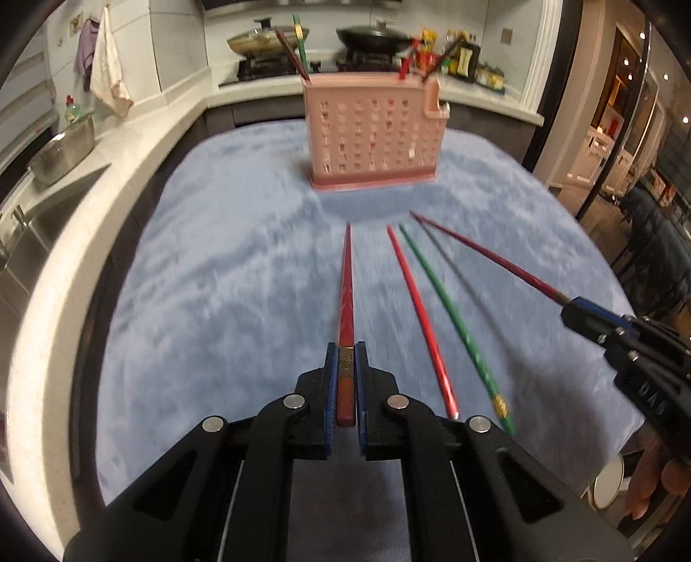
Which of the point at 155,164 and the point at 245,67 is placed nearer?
the point at 155,164

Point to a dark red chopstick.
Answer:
(345, 302)

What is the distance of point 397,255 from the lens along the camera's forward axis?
264mm

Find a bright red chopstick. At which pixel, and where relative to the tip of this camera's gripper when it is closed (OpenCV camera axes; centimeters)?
[421, 320], offset (6.5, -0.1, 8.9)

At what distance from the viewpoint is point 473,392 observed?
7.24 inches

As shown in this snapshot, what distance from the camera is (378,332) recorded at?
8.52 inches

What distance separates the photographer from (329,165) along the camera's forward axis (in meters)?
0.312

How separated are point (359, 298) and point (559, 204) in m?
0.427

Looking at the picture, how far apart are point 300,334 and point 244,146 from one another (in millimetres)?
404

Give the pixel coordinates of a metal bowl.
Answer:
(64, 151)

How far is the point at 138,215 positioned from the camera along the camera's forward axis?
332 millimetres

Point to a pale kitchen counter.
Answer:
(129,143)

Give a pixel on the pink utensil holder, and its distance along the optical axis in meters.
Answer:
(371, 133), 0.283 meters

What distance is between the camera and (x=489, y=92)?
0.843 metres

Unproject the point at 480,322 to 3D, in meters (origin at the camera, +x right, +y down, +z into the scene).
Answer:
(0.124, 0.039, 0.222)

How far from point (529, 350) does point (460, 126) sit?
0.938m

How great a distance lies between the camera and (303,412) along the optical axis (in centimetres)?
6.9

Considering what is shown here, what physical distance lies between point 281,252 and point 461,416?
22.4 cm

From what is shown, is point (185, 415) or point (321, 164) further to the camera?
point (321, 164)

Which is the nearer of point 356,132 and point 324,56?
point 356,132

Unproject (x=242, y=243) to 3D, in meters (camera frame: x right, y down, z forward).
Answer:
(-0.112, -0.041, 0.273)

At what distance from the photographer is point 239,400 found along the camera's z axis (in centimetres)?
17.5

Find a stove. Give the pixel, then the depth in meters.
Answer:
[253,70], 0.724 meters
